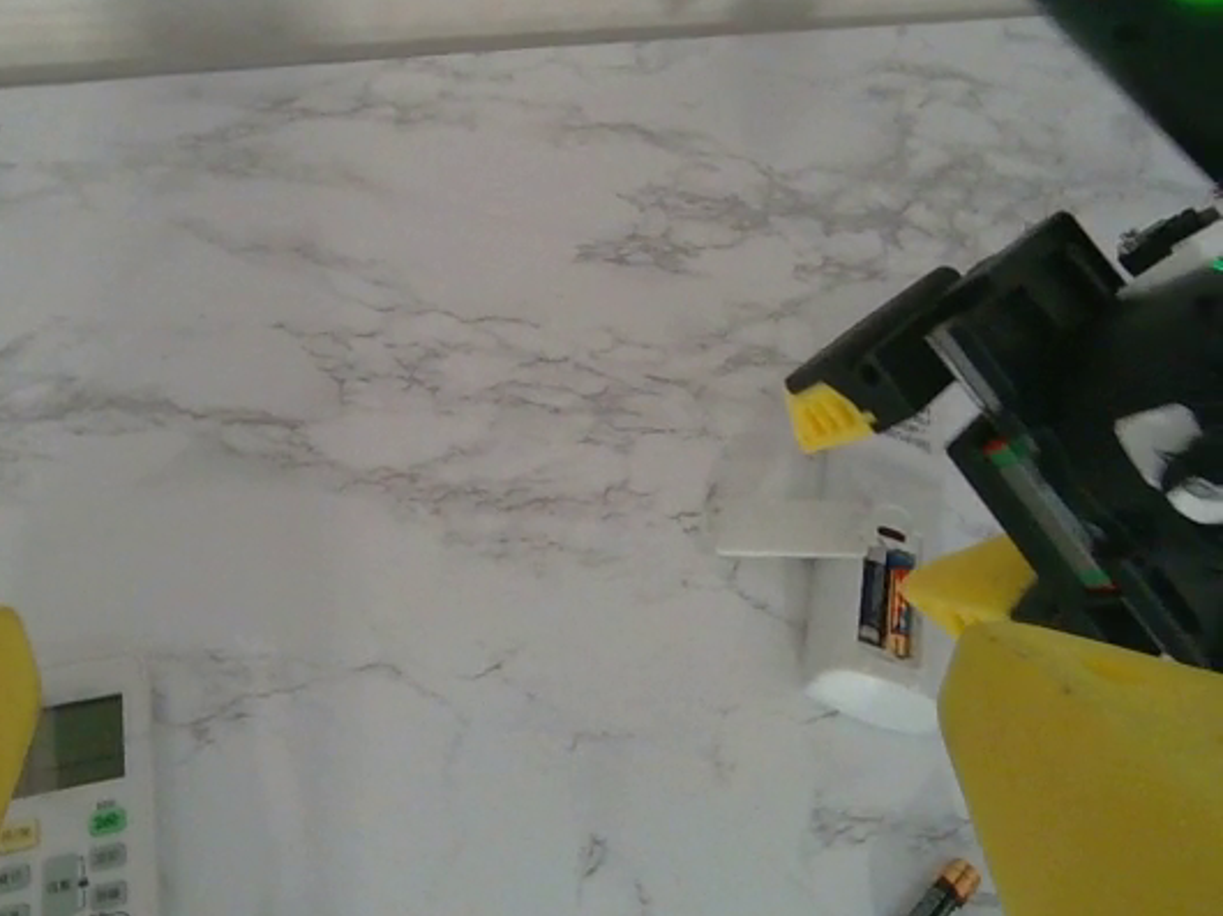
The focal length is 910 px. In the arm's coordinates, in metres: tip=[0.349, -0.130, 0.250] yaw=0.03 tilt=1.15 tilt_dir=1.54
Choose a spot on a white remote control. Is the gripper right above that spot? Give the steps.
White remote control: pixel (72, 871)
Where the gripper would land: (388, 907)
Offset right in the image ≈ -0.096 m
Offset up in the image ≈ 0.005 m
Image right, in the arm's axes = (cos(yaw), sin(yaw)) = (cos(0.03), sin(0.03)) = (1.000, 0.030)
Image up, in the arm's axes = (-sin(yaw), cos(yaw)) = (-0.030, 1.000)
Move = offset right · image right + offset up · image up = -0.096 · (1.000, 0.030) + 0.005 · (-0.030, 1.000) = (-0.096, 0.002) m
New position = tip + move = (0.349, -0.130) + (-0.096, 0.002) = (0.253, -0.128) m
Distance to move = √((-0.096)² + 0.002²) = 0.096 m
Lined up (within 0.02 m)? 0.096 ≥ 0.02, so no
